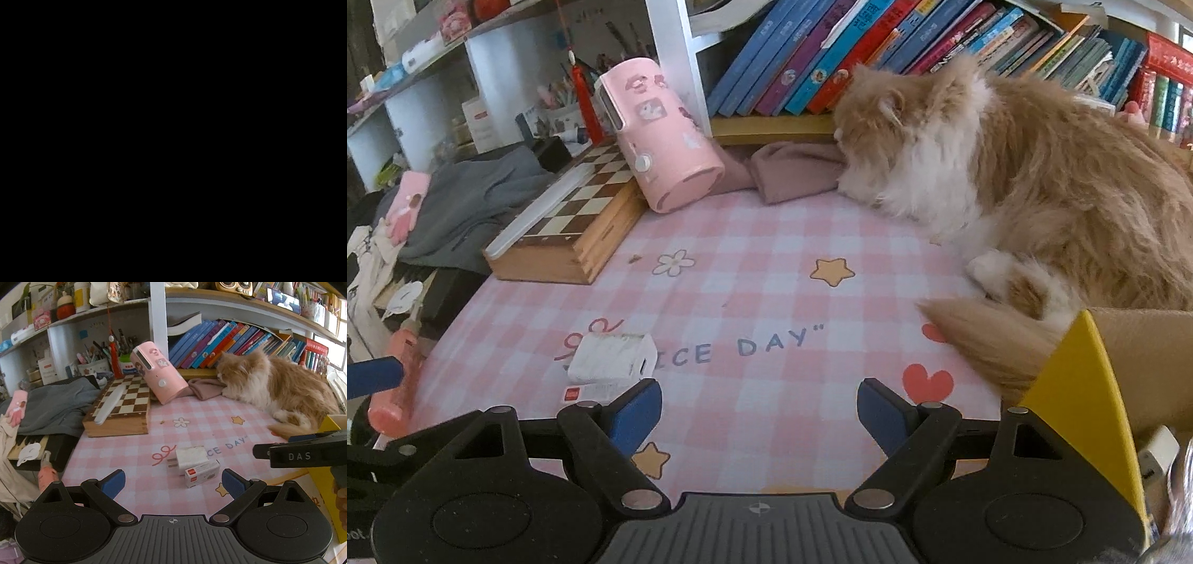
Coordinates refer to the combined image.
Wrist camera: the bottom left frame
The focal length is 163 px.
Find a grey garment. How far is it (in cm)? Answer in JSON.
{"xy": [51, 403], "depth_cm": 35.2}
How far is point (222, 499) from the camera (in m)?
0.225
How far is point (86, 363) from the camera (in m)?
0.565
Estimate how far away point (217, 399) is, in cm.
45.9
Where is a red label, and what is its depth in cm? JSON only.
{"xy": [191, 471], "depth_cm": 23.2}
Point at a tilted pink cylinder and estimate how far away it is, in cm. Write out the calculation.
Position in the image: (158, 375)
Endpoints: (146, 383), (172, 364)
Size in the image = sqrt((172 - 146)^2 + (383 - 364)^2) = 32 px
True size ≈ 8.0 cm
Depth = focal length * true size / size in the image = 163 * 8.0 / 32 = 40.8 cm
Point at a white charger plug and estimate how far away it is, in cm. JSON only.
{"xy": [190, 456], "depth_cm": 25.9}
